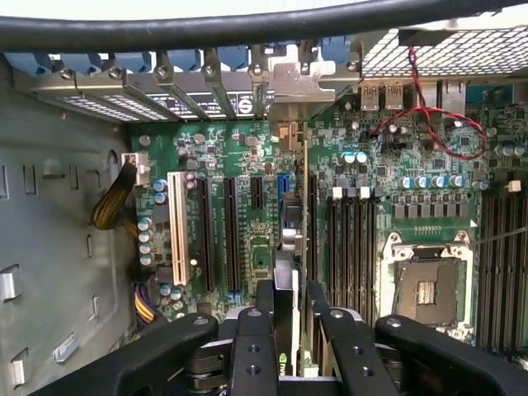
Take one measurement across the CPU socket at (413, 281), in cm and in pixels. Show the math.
Real size ≈ 7.8 cm
Opposite edges: (378, 281), (472, 281)
Size in pixels = 472 − 378 = 94 px
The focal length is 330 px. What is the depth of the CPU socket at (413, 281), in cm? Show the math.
Depth = focal length × real size / size in pixels = 330 × 7.8 / 94 = 27.4 cm
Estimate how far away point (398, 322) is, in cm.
10.3
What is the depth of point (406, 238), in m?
0.26
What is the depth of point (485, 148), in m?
0.25
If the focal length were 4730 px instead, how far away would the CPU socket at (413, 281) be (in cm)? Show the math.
Depth = focal length × real size / size in pixels = 4730 × 7.8 / 94 = 392.5 cm
